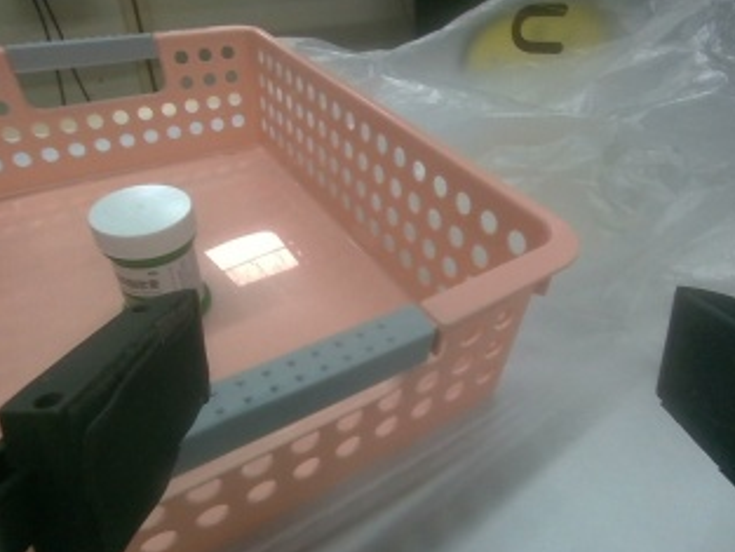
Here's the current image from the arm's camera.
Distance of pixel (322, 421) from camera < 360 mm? yes
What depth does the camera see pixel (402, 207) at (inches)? Estimated at 9.5 in.
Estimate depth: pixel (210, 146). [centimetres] Roughly 36.6 cm from the viewpoint.
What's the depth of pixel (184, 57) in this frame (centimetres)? Depth: 33.6 cm.
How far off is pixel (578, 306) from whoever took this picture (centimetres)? I'd say 26.1 cm.
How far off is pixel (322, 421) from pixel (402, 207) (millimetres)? Straight line: 121 mm.
